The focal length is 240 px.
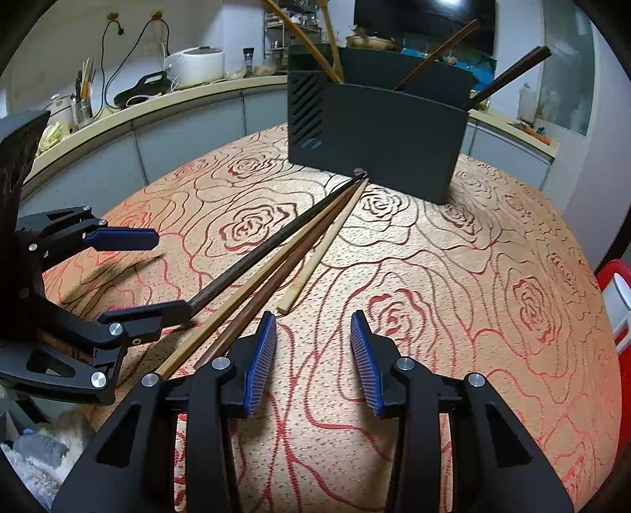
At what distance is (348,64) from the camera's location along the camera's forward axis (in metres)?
0.218

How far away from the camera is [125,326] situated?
0.091 m

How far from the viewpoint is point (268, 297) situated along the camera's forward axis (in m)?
0.146

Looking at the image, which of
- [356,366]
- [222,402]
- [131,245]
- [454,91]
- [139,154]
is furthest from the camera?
[139,154]

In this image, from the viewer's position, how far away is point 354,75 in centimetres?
22.6

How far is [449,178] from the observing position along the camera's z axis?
22.2cm

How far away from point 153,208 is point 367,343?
0.844 ft

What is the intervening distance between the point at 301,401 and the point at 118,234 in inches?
6.33

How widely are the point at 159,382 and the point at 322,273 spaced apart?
123 mm

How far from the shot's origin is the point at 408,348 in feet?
0.411

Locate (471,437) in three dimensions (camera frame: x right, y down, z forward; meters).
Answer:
(0.046, 0.052, 0.045)

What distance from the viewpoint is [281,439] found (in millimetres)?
89

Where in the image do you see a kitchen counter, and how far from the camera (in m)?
[158,103], 0.458 m

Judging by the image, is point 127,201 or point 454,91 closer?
point 454,91

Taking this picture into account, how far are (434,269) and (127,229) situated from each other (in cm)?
23.4

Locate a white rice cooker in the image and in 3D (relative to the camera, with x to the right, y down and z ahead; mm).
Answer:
(195, 65), at (-505, -833, 702)

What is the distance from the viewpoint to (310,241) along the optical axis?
0.185m

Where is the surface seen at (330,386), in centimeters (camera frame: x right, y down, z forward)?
(0.9, 6.4, 11.0)

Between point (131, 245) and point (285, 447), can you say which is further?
point (131, 245)
